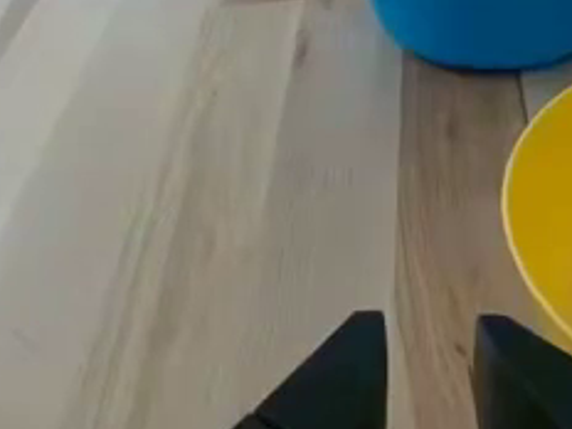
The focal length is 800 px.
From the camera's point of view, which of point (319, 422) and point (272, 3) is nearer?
point (319, 422)

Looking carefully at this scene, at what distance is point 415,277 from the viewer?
0.744 feet

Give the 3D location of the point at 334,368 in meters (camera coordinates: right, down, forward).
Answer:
(0.005, 0.017, 0.086)

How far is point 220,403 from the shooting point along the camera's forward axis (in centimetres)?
21.1

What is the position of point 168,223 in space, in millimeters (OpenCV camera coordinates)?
(-37, 3, 265)

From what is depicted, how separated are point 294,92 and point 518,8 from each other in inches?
3.49

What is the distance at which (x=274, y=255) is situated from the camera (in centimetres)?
24.5

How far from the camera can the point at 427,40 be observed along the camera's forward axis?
0.933ft

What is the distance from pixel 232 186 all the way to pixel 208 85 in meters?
0.063

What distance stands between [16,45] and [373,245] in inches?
8.43

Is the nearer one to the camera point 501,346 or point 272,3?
point 501,346

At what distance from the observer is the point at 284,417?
0.075 meters

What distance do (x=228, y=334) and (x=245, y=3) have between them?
182 mm

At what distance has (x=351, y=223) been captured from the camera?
0.813 feet

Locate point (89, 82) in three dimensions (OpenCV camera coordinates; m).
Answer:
(-0.079, -0.054, 0.336)

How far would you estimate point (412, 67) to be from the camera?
11.77 inches

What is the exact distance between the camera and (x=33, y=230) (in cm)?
27.6

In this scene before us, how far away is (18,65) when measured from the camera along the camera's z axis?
35.8 cm

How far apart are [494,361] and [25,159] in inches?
9.87

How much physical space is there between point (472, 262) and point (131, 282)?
0.103 m
